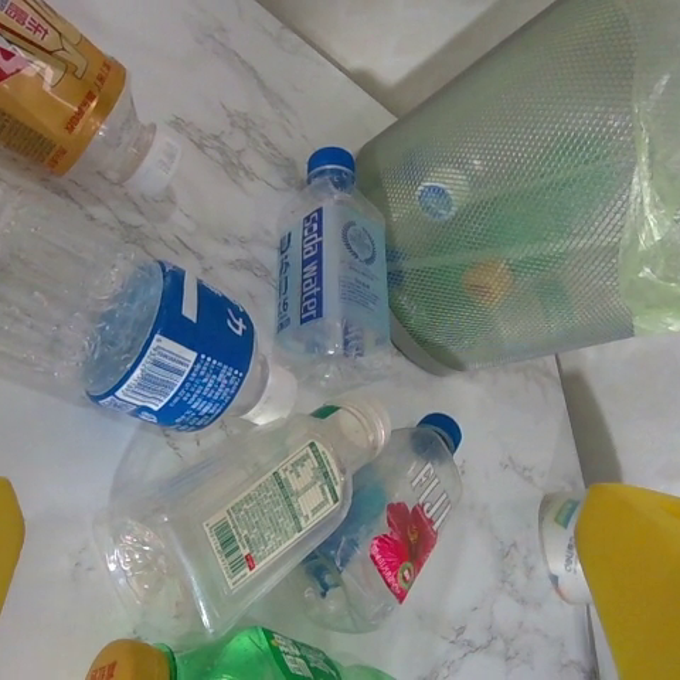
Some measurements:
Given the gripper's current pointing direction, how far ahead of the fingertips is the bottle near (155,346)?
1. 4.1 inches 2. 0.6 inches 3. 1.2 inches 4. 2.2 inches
1
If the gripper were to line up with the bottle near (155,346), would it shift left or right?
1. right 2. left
2
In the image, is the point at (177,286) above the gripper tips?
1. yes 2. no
1
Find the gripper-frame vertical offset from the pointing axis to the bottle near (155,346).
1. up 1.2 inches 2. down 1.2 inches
2
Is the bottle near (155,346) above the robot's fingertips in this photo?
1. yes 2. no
1
